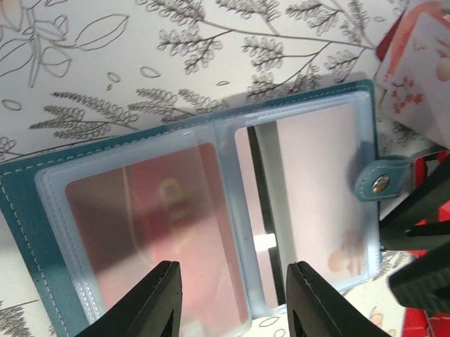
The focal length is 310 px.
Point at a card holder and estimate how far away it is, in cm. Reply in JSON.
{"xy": [216, 192], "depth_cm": 13.0}
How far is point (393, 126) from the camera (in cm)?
16.0
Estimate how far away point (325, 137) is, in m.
0.141
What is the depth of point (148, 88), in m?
0.115
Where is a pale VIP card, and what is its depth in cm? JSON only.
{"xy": [448, 83], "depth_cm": 16.3}
